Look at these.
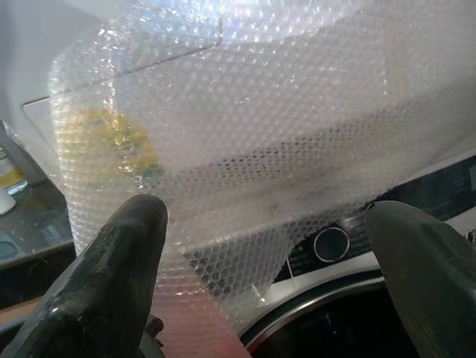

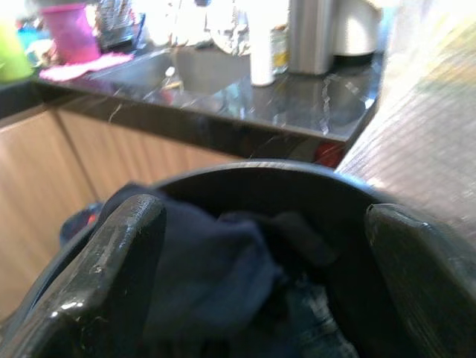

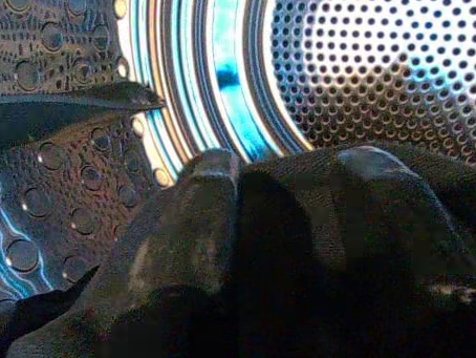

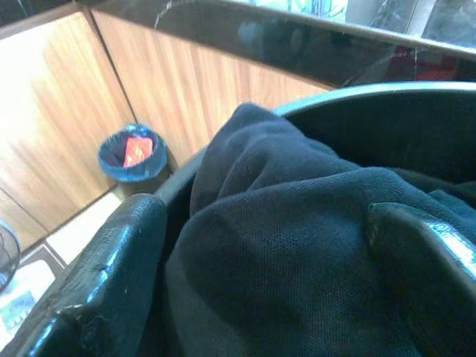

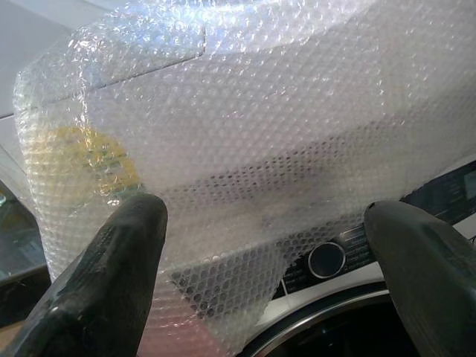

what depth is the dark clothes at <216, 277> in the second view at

23.0 cm

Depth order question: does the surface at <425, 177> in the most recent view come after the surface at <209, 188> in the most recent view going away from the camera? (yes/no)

yes

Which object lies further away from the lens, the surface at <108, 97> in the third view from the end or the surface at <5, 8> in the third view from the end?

the surface at <108, 97> in the third view from the end

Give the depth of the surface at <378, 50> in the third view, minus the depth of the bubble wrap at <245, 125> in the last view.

22.5 cm

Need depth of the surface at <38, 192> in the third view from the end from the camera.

34.0 cm

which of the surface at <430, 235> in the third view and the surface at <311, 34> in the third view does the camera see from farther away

the surface at <311, 34> in the third view

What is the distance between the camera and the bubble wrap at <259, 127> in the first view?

26.4 cm

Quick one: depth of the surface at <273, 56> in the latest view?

21.7 cm

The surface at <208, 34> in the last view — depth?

20.8 cm

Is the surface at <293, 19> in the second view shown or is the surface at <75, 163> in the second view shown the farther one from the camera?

the surface at <75, 163> in the second view shown

